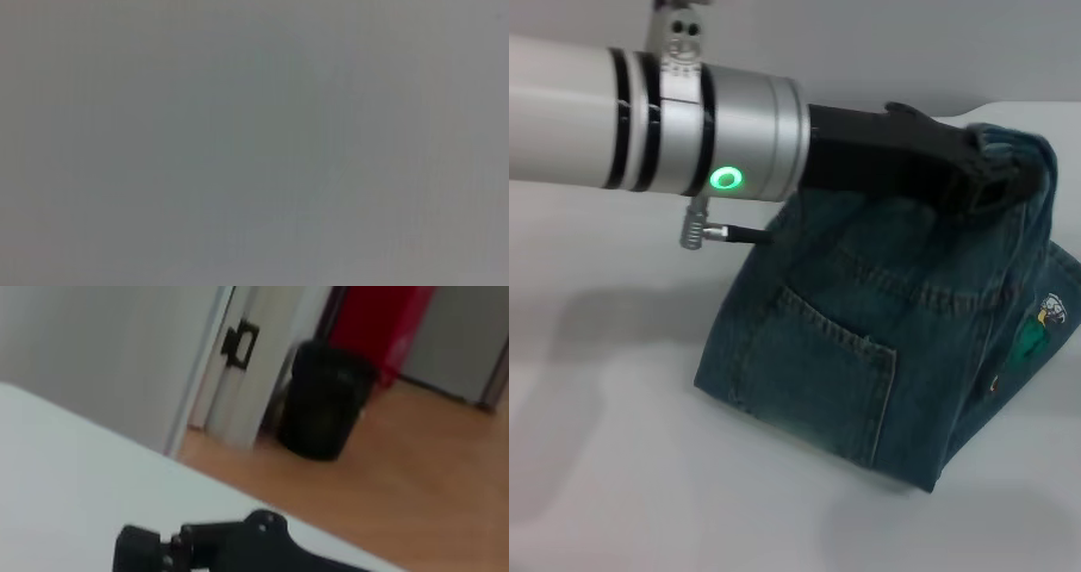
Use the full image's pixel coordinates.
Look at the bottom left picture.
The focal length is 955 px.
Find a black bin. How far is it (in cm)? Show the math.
Pixel: (324, 398)
Edges: (303, 456), (342, 350)
Size in pixels = sqrt((342 - 303)^2 + (456 - 350)^2) = 113 px
True size: about 29.0 cm
Depth = focal length * true size / size in pixels = 955 * 29.0 / 113 = 245.1 cm
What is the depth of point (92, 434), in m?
0.728
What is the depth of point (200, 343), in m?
1.426
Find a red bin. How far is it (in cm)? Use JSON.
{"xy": [398, 289], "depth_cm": 269.3}
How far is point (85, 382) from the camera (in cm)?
100.8
